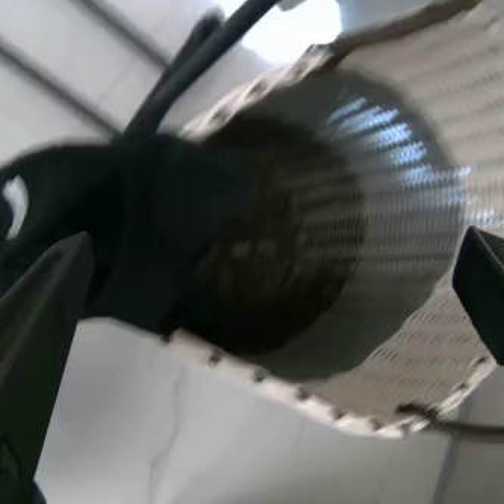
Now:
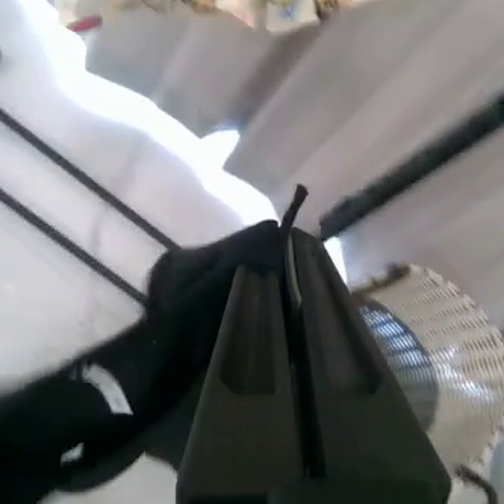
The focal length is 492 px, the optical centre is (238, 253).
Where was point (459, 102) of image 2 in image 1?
out of view
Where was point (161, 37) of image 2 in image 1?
out of view
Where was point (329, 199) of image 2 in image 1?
out of view
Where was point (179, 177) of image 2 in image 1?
out of view
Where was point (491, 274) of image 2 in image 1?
out of view
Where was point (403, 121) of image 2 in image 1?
out of view
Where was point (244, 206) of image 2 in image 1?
out of view
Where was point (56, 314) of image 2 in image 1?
out of view
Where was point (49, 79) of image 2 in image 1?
out of view
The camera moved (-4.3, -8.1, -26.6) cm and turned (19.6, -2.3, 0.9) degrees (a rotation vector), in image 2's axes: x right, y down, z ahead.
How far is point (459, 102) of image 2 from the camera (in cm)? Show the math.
Match in image 1: out of view, so can't triangulate
Estimated depth ~ 79.2 cm
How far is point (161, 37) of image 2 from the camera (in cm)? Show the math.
Match in image 1: out of view, so can't triangulate
Estimated depth ~ 96.4 cm
